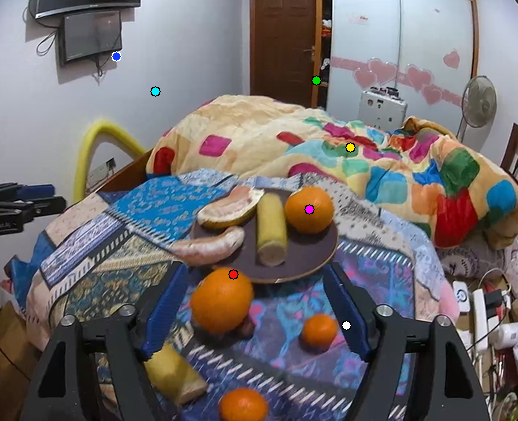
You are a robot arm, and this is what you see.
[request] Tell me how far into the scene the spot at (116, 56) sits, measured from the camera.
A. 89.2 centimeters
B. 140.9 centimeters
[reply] A
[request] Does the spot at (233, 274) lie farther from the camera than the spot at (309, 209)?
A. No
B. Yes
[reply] A
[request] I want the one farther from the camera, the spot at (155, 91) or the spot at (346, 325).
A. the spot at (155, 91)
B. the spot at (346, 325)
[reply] A
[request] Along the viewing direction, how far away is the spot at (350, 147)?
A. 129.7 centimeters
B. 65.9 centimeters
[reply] B
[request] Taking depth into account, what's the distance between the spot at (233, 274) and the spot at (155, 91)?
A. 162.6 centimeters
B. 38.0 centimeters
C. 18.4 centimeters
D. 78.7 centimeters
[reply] A
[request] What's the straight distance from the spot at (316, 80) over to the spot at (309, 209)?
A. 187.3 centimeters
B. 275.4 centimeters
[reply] A
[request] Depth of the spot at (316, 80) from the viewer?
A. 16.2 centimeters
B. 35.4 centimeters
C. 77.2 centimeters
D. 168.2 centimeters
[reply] D
